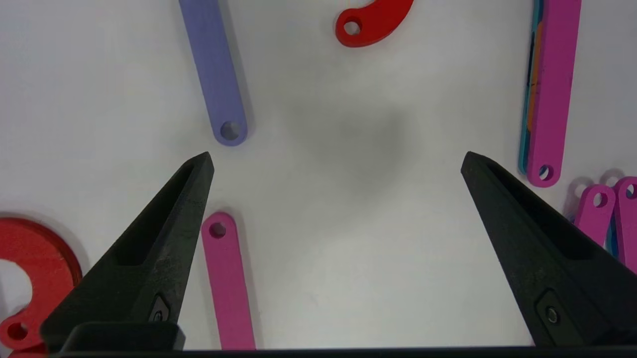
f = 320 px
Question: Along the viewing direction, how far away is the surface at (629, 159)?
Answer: ~20.4 centimeters

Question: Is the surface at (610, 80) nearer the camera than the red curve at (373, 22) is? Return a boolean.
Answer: false

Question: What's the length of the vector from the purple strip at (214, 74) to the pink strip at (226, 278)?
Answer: ~11.1 centimeters

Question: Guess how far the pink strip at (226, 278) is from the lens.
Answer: ~18.0 centimeters

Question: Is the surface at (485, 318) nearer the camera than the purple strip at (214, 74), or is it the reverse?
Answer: the purple strip at (214, 74)

